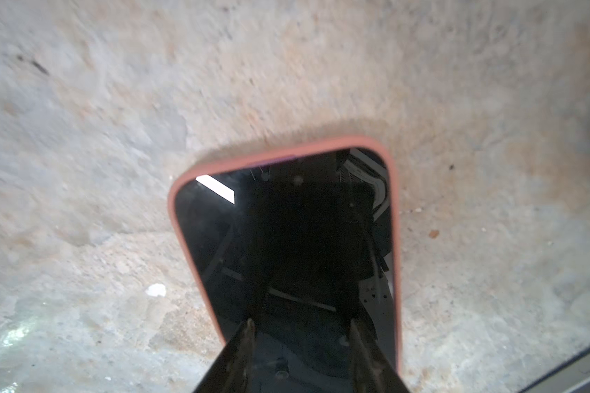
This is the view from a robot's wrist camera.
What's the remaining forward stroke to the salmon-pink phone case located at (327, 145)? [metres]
0.017 m
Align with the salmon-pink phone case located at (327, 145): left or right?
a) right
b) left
a
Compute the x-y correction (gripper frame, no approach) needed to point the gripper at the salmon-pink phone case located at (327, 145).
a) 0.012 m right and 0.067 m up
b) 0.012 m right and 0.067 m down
a
